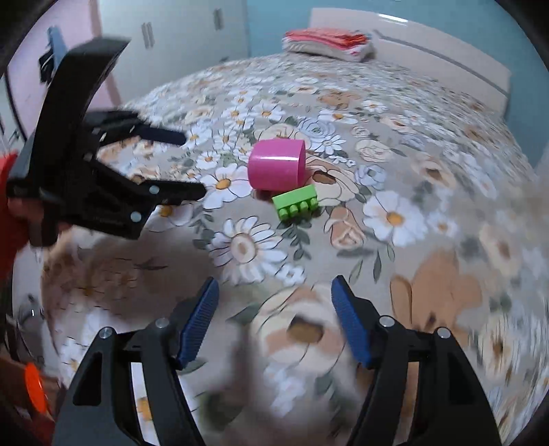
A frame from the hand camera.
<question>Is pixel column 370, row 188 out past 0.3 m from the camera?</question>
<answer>No</answer>
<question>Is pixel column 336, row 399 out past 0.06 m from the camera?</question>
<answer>Yes</answer>
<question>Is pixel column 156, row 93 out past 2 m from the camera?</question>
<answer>No</answer>
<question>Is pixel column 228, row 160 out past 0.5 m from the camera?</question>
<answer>No</answer>
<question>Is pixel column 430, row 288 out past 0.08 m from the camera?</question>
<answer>Yes</answer>
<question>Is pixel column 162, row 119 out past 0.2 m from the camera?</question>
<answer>Yes</answer>
